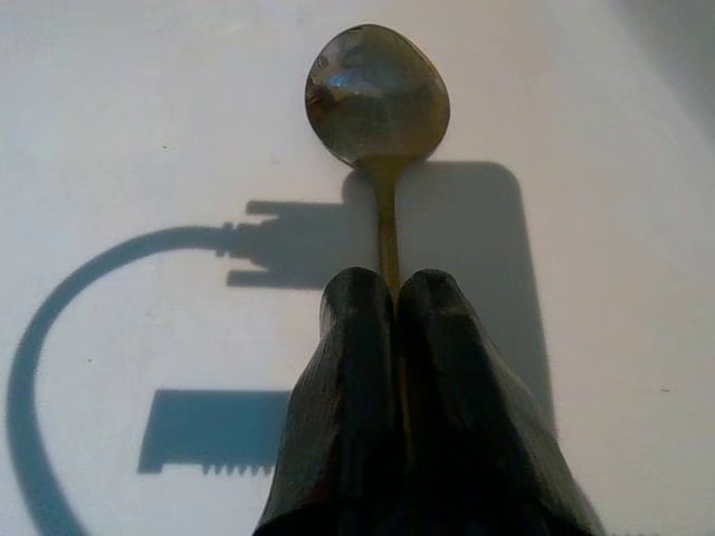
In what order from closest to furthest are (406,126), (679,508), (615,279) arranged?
(679,508) < (615,279) < (406,126)

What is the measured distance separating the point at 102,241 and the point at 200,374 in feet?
0.149

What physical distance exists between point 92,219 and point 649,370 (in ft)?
0.455

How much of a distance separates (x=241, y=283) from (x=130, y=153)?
0.055 metres

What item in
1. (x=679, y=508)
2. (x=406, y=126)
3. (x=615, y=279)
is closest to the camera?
(x=679, y=508)

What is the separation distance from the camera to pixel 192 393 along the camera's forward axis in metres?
0.096

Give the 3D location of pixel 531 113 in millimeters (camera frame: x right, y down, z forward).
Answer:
(51, -43, 131)

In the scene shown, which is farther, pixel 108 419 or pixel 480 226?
pixel 480 226

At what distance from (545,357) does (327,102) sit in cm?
9.2

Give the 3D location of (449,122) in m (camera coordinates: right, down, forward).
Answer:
(0.026, -0.040, 0.127)

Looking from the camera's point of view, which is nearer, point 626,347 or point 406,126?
point 626,347

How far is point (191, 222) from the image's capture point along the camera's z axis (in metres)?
0.116

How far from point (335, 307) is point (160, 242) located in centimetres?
5.1

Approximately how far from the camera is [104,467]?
8.9cm

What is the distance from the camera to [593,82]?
0.136 metres

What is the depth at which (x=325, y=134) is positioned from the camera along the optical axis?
0.429ft

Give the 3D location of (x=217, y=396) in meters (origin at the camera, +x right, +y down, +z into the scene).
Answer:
(-0.030, 0.029, 0.096)

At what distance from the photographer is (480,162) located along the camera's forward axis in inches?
4.83

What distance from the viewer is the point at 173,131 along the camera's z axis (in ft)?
0.432

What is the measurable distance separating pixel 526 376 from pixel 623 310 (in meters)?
0.029

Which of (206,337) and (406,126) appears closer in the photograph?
(206,337)

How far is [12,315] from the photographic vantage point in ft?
0.344

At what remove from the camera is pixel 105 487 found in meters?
0.087
